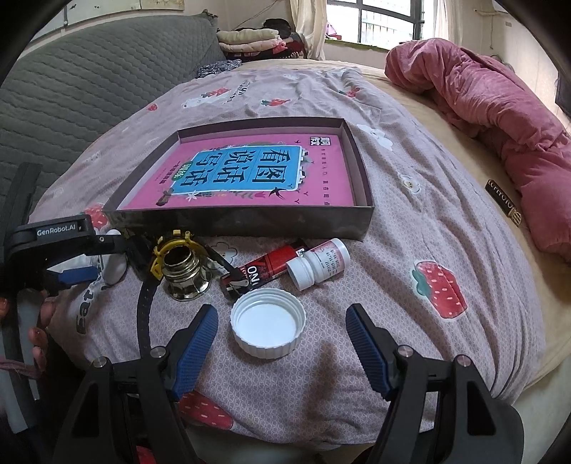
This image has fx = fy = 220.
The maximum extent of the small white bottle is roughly 49 millimeters.
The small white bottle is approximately 26 millimeters in width.
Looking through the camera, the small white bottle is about 163 millimeters away.
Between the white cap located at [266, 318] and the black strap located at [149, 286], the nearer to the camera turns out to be the white cap.
